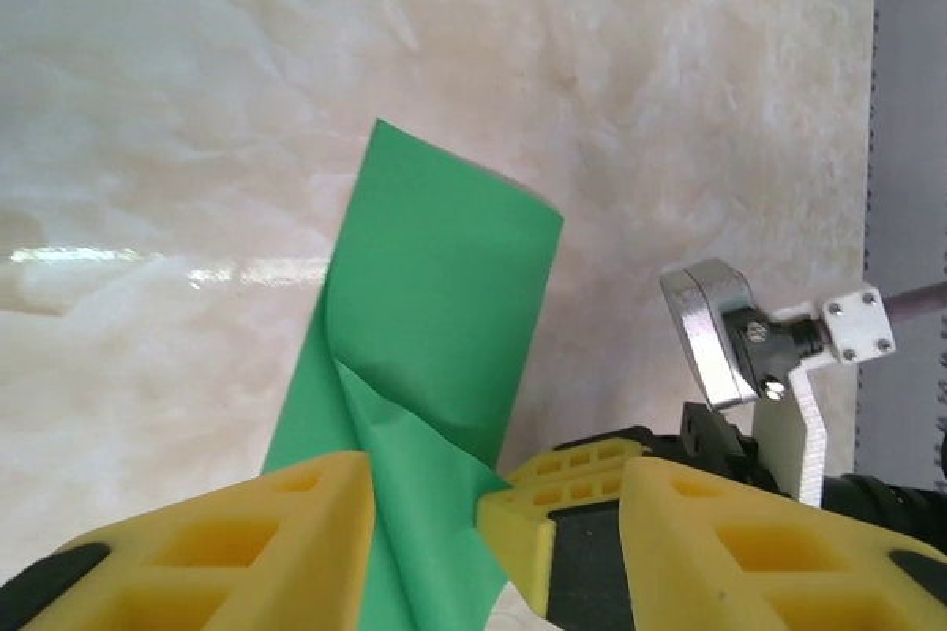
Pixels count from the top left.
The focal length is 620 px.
### Forward distance along the gripper's axis, fingertips to the green paper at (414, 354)? A rough figure will do.
12 centimetres

### For alignment with the green paper, is a left correction of the hand required?
Yep

